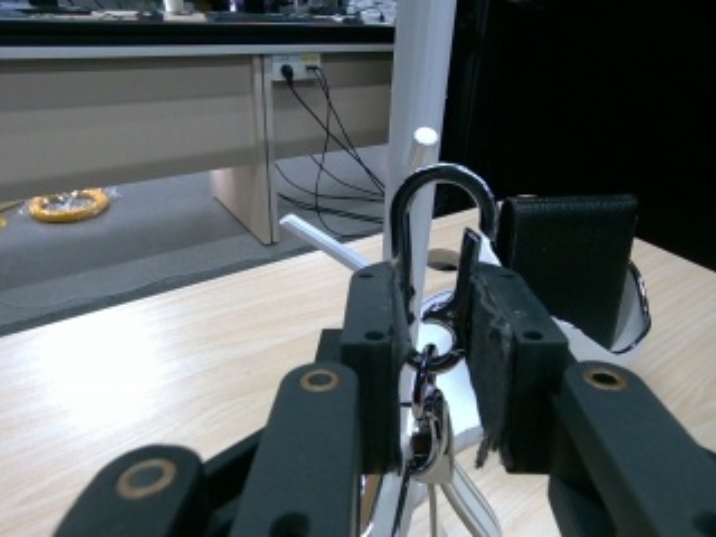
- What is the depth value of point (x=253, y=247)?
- 185.2 centimetres.
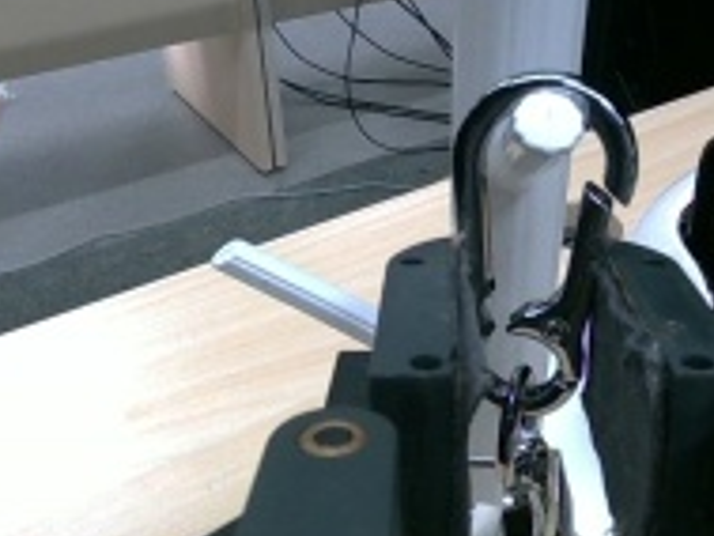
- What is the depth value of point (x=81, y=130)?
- 199.9 centimetres.
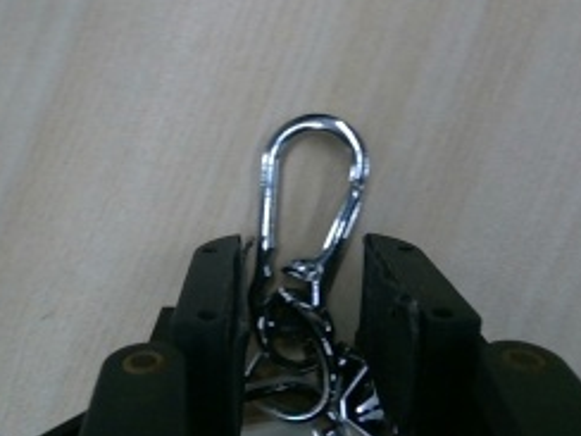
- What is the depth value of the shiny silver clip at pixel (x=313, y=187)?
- 11.1 centimetres.
